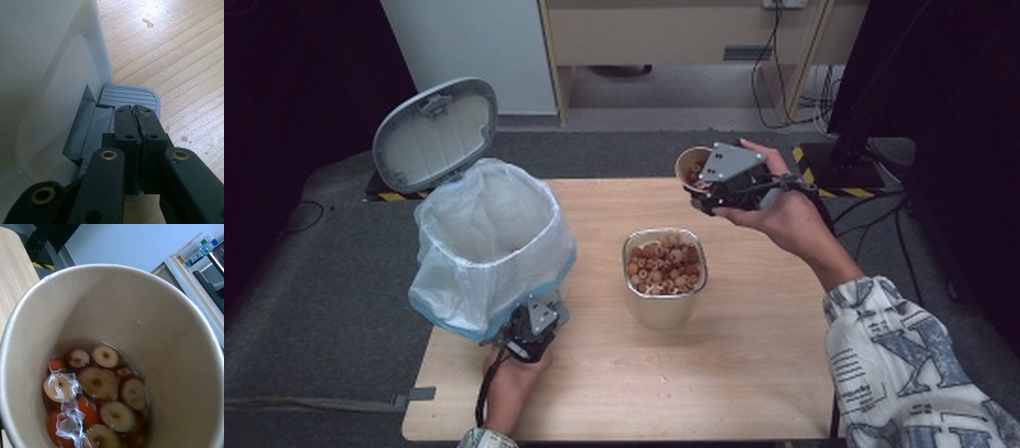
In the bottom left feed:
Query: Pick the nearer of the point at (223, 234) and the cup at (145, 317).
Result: The cup at (145, 317) sits closer.
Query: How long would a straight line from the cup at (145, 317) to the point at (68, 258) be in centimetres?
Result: That's roughly 186.5 cm.
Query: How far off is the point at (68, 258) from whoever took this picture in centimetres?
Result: I'd estimate 179.1 cm.
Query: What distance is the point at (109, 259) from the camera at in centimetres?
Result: The camera is 157.8 cm from the point at (109, 259).
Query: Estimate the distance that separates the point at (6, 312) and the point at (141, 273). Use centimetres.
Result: Approximately 38.9 cm.
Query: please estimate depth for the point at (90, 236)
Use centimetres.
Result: Approximately 163.7 cm.
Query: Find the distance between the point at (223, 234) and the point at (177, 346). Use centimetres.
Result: My estimate is 170.0 cm.
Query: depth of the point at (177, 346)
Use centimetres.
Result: That's 9.5 cm.
